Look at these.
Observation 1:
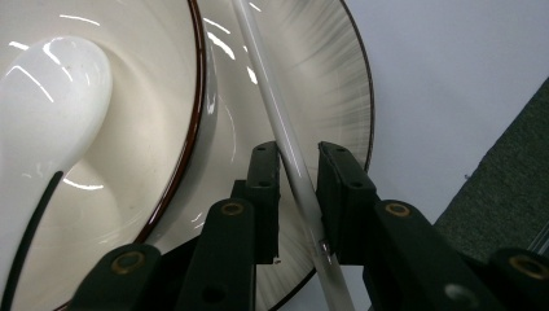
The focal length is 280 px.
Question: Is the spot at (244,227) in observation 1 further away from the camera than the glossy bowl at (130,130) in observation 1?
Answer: no

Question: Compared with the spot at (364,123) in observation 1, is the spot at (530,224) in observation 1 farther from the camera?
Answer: yes

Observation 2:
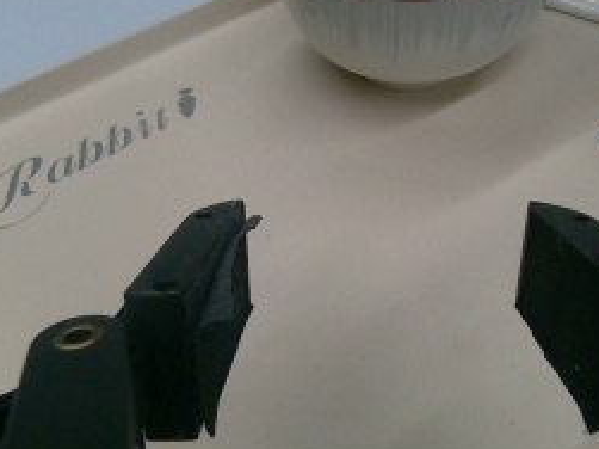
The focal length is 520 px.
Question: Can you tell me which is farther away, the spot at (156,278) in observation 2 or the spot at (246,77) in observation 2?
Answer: spot at (246,77) in observation 2

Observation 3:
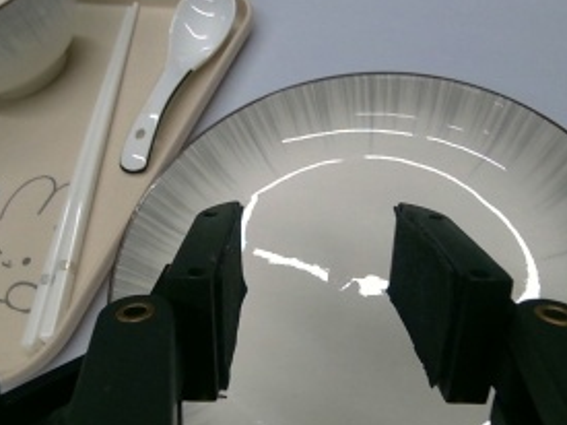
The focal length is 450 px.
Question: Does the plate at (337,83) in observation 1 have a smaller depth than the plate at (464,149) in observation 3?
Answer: yes

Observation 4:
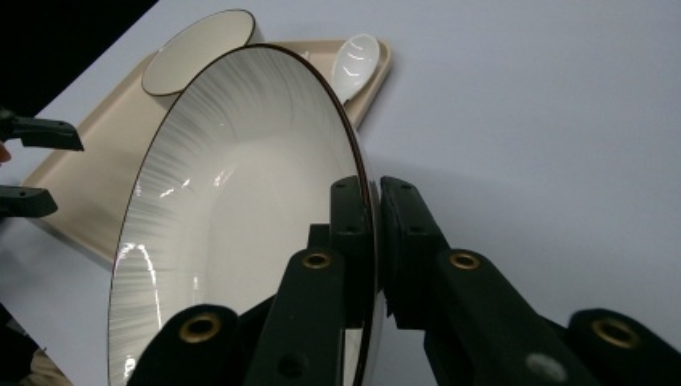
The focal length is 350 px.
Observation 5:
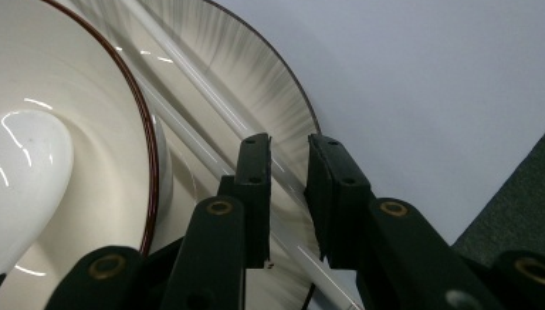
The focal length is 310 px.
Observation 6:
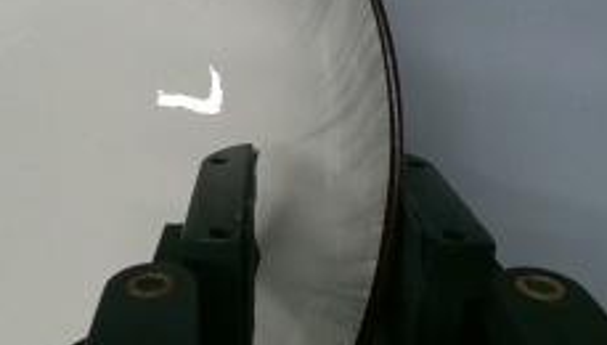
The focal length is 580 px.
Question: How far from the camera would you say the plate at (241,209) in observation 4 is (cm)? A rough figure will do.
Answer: 19

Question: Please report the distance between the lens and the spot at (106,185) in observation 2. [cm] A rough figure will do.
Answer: 27

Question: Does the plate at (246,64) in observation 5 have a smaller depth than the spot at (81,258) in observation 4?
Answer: yes

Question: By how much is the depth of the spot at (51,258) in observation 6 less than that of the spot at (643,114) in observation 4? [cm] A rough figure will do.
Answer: 7

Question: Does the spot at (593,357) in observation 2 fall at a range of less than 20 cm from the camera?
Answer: yes

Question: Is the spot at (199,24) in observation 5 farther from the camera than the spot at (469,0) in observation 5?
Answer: no

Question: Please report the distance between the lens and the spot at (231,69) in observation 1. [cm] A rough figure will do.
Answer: 14

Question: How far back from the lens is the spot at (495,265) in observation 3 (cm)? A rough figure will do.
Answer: 8

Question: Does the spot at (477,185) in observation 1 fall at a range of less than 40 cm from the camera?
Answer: no

